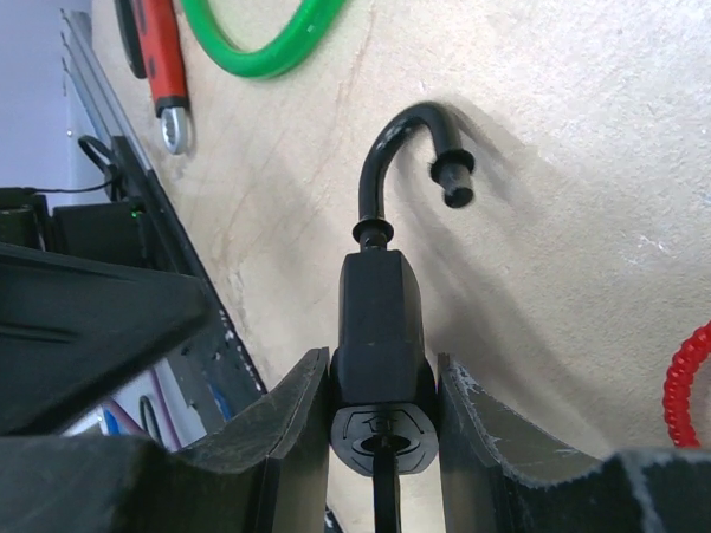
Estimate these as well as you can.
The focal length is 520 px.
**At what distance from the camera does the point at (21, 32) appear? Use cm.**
55.2 cm.

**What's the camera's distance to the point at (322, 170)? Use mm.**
225 mm.

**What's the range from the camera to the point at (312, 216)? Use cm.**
23.7 cm.

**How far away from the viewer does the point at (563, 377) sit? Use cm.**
14.1 cm.

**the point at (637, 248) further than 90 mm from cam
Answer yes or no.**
Yes.

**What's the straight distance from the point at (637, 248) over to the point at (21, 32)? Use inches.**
25.2 in.

